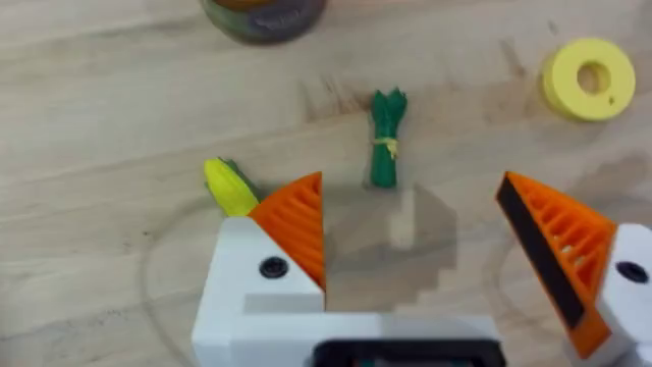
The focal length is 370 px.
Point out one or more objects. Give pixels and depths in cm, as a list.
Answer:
- vegetable [387,151]: 37.3 cm

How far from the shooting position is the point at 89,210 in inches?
14.49

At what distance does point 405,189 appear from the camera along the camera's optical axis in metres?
0.389

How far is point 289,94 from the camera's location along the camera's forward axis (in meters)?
0.403

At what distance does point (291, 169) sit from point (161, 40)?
206 millimetres

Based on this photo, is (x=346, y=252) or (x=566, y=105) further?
(x=566, y=105)

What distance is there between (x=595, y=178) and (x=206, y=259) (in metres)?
0.419

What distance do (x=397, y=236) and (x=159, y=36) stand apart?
0.337 m

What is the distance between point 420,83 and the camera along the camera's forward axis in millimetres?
414

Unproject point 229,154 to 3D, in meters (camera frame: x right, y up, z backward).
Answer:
(-0.097, 0.034, -0.386)

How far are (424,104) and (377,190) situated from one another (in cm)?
11.1

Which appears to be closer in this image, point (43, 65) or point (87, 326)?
point (87, 326)

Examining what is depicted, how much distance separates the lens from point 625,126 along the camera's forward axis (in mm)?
415

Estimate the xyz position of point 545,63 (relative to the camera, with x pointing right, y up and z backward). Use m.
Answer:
(0.255, 0.141, -0.425)

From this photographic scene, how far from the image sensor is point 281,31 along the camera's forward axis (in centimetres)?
38.7

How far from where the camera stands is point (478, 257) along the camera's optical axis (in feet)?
1.244

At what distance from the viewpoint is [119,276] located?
357mm

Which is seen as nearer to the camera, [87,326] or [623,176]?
[87,326]
